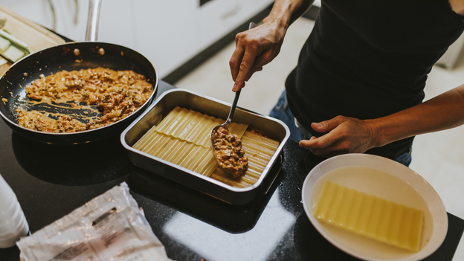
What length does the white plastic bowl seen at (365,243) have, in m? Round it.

About 0.22 m.

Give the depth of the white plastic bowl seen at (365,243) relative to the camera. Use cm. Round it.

About 56 cm.

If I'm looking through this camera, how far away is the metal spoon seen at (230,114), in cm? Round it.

About 72 cm.

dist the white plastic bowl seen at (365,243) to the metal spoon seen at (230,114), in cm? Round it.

About 32 cm.

